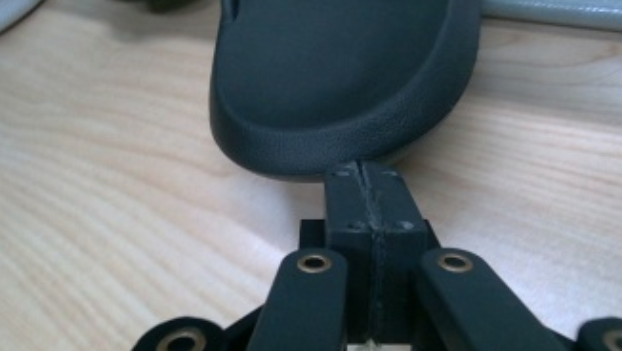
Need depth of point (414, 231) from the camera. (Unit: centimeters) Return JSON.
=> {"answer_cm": 7.5}
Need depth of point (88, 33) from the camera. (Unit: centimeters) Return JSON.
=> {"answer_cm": 28.3}
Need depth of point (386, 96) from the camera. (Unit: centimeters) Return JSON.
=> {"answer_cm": 10.7}
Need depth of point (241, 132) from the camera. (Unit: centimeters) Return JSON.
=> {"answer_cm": 11.8}
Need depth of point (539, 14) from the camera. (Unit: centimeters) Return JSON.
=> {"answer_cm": 15.9}
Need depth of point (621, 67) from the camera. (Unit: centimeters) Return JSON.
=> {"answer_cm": 13.7}
